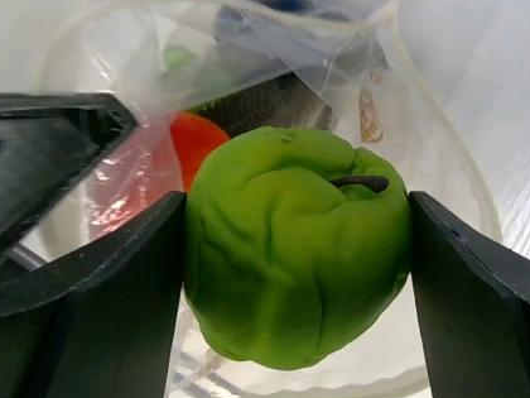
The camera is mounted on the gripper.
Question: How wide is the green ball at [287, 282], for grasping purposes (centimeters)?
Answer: 5.8

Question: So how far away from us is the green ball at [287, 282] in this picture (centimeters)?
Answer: 11.3

